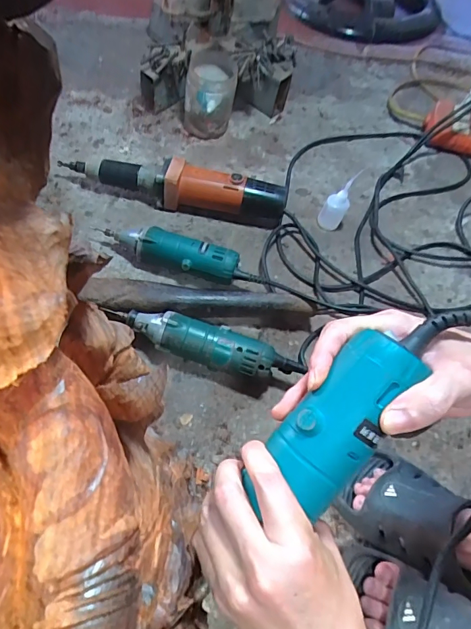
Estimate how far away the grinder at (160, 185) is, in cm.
71.5
